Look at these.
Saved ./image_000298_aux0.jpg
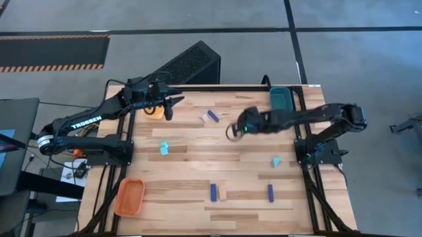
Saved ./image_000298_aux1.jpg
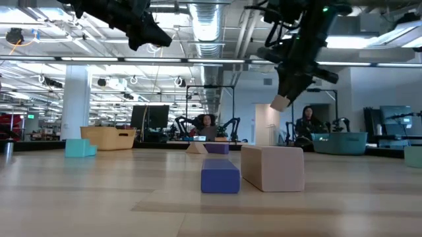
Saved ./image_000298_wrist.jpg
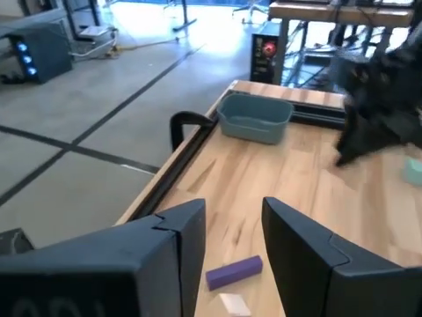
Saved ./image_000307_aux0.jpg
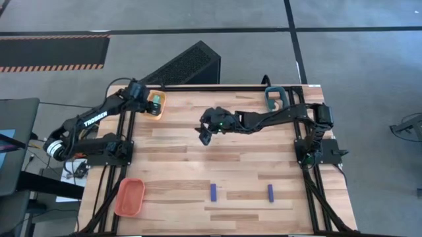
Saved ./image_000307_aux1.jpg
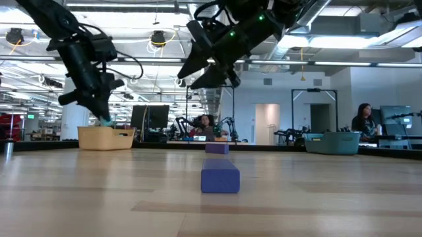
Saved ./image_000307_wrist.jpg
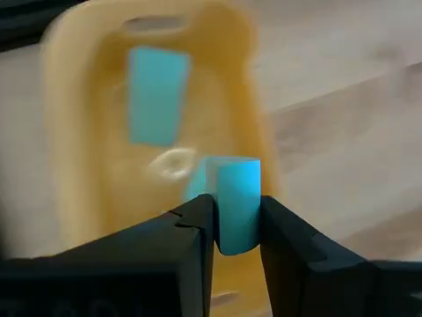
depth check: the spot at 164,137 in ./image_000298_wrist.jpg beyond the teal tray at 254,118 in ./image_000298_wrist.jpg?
yep

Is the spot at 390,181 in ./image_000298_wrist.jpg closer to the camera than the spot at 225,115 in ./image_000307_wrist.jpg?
nope

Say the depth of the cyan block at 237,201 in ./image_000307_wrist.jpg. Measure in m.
0.09

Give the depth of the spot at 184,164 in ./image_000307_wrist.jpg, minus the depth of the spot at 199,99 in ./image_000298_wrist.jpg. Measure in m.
-2.50

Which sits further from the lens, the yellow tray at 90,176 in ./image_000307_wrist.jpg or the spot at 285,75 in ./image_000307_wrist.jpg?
spot at 285,75 in ./image_000307_wrist.jpg

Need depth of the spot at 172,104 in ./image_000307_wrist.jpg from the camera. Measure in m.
0.17

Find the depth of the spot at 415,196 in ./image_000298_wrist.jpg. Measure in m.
0.49

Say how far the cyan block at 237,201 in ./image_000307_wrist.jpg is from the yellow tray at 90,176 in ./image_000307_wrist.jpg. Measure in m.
0.09

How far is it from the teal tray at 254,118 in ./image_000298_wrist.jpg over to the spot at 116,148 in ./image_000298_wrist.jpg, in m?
1.64

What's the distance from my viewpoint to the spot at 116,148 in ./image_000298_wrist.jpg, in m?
2.10

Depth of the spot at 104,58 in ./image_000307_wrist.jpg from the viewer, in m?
0.16

